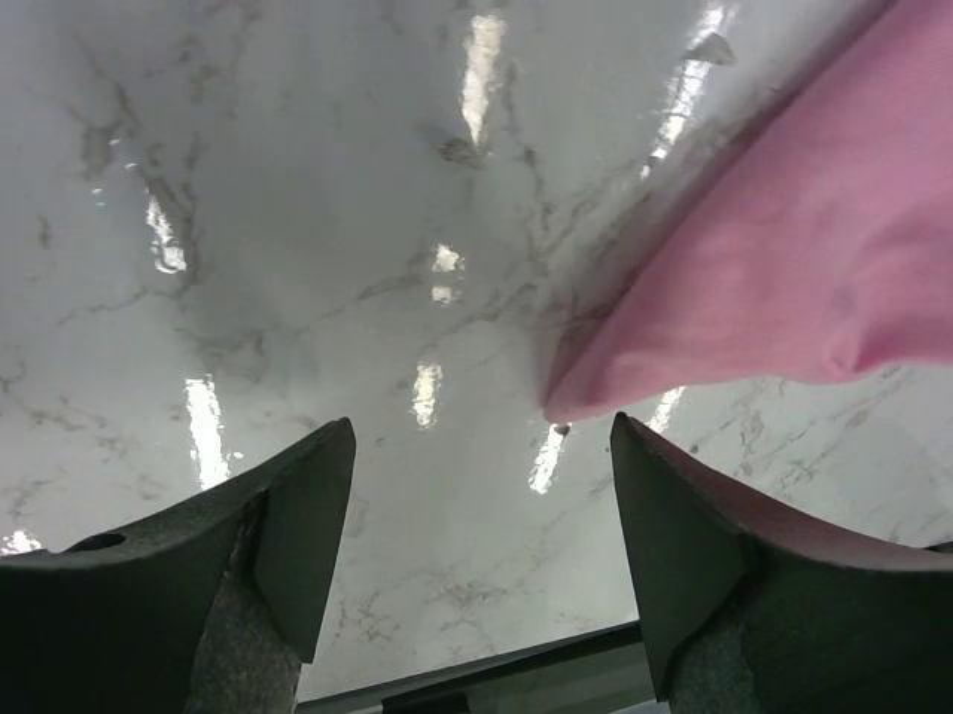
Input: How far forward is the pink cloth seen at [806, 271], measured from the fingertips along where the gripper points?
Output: ~0.039m
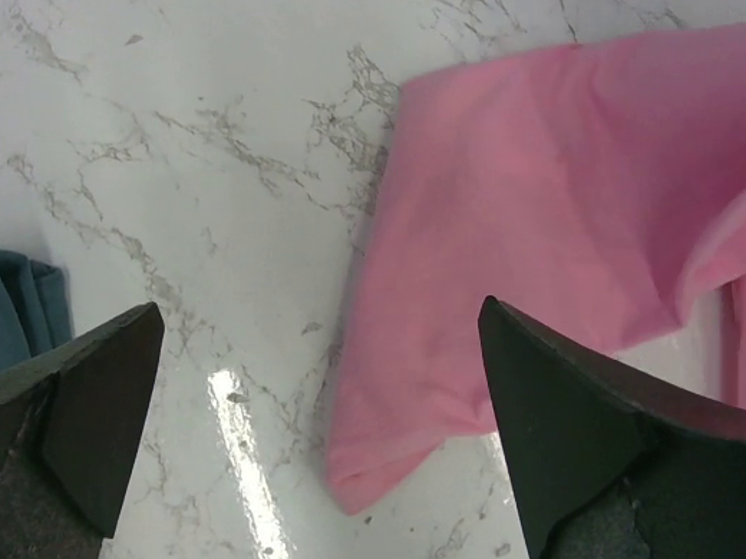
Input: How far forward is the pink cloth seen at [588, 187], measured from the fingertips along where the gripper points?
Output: ~0.178m
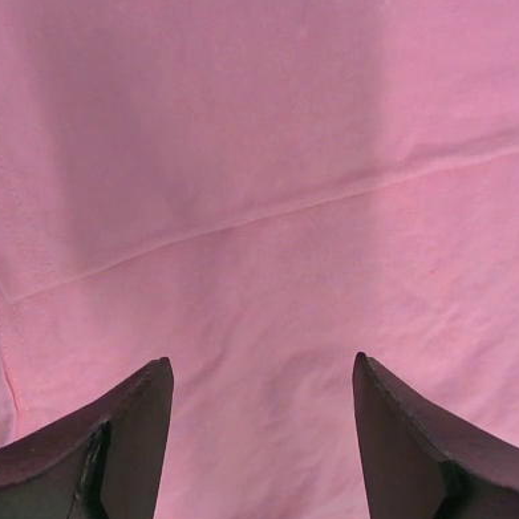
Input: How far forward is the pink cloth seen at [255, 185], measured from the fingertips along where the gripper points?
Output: ~0.077m
